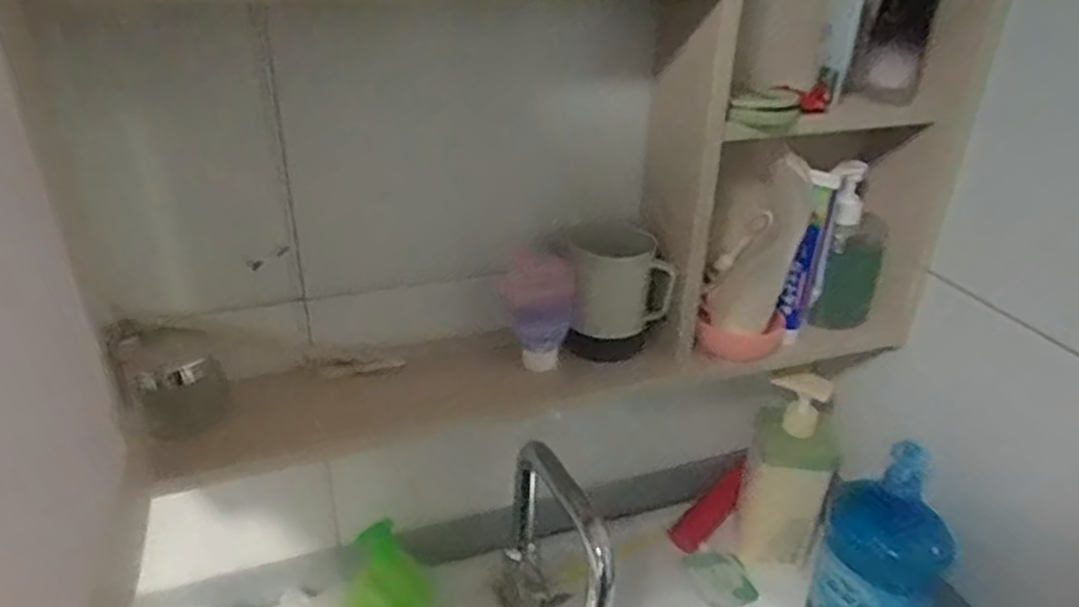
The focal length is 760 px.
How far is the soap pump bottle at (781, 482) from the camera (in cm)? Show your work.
Edges: (813, 372), (768, 565)
True size ≈ 22.2 cm
Size in the image = √((813 - 768)² + (565 - 372)²) = 198 px
Depth = focal length × true size / size in the image = 760 × 22.2 / 198 = 85.2 cm
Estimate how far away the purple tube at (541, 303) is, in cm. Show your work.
Edges: (547, 251), (532, 371)
True size ≈ 11.2 cm
Size in the image = √((547 - 532)² + (371 - 251)²) = 121 px
Depth = focal length × true size / size in the image = 760 × 11.2 / 121 = 70.3 cm
